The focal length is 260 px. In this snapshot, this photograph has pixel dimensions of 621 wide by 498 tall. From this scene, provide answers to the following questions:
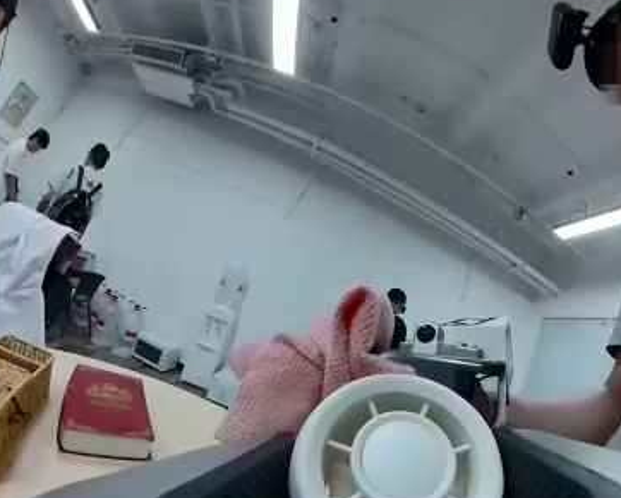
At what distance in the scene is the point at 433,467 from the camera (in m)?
0.051

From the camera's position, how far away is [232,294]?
2839 millimetres

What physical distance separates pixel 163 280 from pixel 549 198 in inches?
188.09

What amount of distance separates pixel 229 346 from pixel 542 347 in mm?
4213

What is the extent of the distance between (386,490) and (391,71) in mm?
3310

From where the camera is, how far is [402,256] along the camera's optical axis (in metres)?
3.134

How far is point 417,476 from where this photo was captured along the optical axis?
0.165 ft

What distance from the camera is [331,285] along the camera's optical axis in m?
3.002

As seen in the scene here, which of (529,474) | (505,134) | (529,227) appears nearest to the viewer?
(529,474)

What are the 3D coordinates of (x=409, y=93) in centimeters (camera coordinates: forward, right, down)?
(268.7, 98.6, -180.3)

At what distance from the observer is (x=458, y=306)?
2991 millimetres

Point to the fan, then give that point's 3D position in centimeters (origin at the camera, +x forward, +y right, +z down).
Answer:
(398,473), at (5.2, 2.1, 6.2)

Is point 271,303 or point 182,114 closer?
point 271,303

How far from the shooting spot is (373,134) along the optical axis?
122.89 inches

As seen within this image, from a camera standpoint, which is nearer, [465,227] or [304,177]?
[465,227]

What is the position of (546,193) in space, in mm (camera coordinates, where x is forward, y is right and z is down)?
(2504, 2923, -909)

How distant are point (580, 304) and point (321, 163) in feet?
13.142

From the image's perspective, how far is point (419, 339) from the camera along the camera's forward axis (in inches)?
8.09
